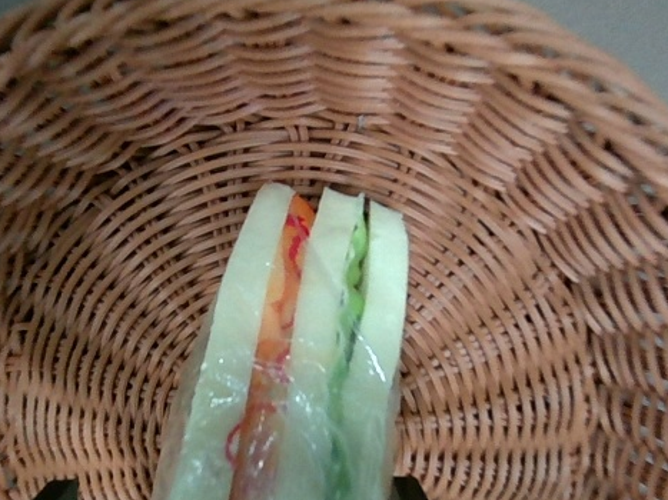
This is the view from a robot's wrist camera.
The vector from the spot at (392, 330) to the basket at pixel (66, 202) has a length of 11.6 cm.
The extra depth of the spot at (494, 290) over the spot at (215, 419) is 5.6 cm.
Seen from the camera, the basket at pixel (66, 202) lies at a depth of 18.1 cm.
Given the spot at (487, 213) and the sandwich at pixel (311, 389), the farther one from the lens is the spot at (487, 213).
